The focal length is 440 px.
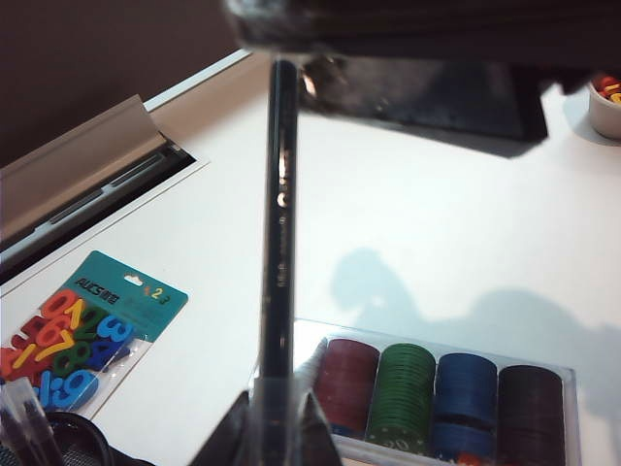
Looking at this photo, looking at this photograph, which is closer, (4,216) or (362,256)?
(362,256)

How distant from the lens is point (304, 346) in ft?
1.044

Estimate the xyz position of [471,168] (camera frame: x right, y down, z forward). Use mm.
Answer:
(158, -68, 457)

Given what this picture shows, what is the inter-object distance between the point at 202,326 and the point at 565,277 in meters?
0.308

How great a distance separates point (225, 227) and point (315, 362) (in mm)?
196

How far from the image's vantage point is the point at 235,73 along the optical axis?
642mm

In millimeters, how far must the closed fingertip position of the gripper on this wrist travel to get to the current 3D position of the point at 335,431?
205

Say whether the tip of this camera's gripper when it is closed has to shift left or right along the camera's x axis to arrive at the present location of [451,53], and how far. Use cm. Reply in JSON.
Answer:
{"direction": "right", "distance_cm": 3.6}

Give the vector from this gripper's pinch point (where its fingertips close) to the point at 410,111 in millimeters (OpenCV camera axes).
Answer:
(35, -73, 30)

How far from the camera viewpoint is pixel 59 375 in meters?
0.358

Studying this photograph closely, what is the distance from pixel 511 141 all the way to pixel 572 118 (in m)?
0.433

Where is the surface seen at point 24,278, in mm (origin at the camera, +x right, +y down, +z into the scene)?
(-296, 44, 446)

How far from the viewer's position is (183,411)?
13.29 inches

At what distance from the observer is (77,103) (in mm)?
525

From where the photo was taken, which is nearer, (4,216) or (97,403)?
(97,403)

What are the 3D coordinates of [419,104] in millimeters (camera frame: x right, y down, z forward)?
(28, -37, 124)

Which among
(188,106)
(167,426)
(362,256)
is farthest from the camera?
(188,106)

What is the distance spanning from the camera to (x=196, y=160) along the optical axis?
527 mm

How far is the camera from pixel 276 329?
100 mm

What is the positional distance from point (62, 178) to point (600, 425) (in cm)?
57.1

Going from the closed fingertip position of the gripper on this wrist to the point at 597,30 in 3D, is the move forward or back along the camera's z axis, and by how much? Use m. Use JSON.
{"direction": "back", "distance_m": 0.022}

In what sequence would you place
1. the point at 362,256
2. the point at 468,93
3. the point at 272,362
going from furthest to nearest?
1. the point at 362,256
2. the point at 468,93
3. the point at 272,362

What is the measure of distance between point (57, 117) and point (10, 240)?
5.92 inches

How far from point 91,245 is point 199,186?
0.126 metres

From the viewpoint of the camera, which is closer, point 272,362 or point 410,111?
point 272,362

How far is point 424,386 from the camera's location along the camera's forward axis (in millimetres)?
289

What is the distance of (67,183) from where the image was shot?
525mm
